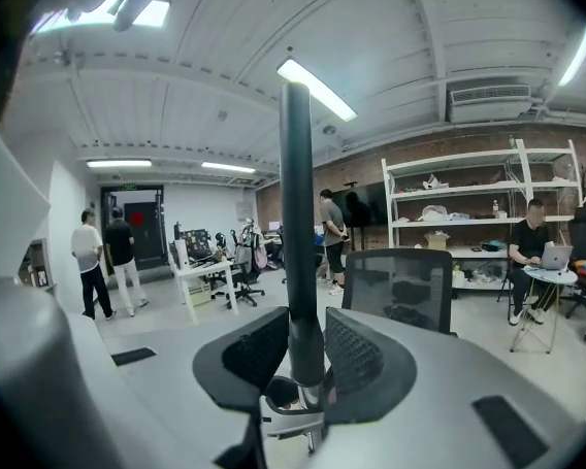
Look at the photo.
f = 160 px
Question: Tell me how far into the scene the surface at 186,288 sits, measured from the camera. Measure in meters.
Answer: 1.442 m

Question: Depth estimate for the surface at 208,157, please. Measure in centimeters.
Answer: 319.5 cm

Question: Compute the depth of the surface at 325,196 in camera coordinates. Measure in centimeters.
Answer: 239.8 cm

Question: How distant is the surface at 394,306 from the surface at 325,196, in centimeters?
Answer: 204.9 cm

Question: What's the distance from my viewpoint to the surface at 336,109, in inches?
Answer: 64.1 in

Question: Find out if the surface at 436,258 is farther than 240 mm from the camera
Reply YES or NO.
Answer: YES

